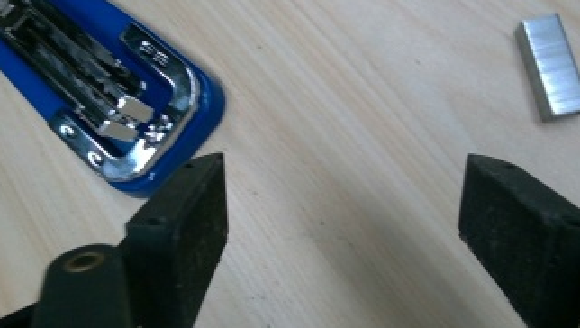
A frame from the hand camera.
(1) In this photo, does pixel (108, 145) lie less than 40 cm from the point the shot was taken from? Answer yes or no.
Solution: yes
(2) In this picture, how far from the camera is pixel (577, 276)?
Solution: 6.4 cm
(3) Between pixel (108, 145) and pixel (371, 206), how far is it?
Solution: 10.0 cm
